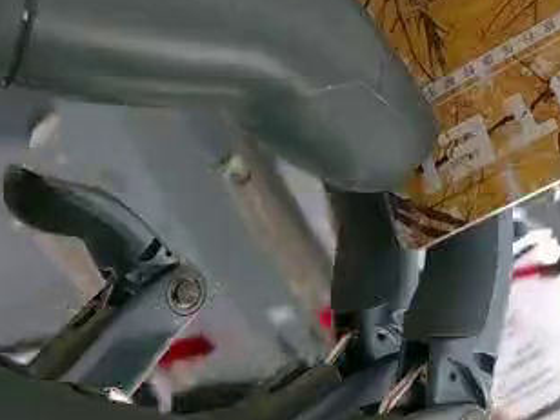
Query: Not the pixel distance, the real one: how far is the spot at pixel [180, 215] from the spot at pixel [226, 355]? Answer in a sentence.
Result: From the spot at pixel [180, 215] to the spot at pixel [226, 355] it is 0.8 feet.
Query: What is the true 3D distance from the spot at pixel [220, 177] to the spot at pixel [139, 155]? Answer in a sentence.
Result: A straight line from the spot at pixel [220, 177] to the spot at pixel [139, 155] would be 0.6 feet long.
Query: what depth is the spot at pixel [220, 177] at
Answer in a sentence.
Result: Relative to the camera, the spot at pixel [220, 177] sits at a depth of 5.1 feet.
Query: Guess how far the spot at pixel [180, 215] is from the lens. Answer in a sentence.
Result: The depth at the spot at pixel [180, 215] is 4.6 feet.
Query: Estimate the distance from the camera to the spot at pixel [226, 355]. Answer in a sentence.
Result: Looking through the camera, the spot at pixel [226, 355] is about 4.5 feet away.
